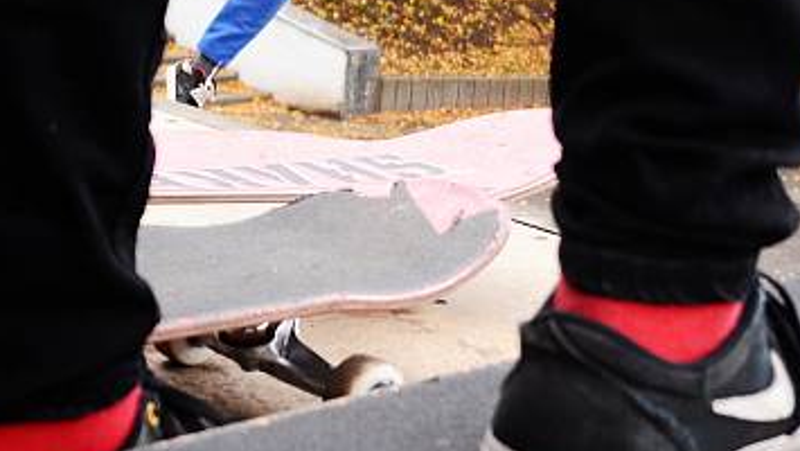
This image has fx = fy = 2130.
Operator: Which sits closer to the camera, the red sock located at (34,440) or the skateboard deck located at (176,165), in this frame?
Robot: the red sock
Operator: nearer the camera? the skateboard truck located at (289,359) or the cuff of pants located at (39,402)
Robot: the cuff of pants
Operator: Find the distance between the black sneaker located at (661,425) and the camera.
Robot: roughly 40.4 inches
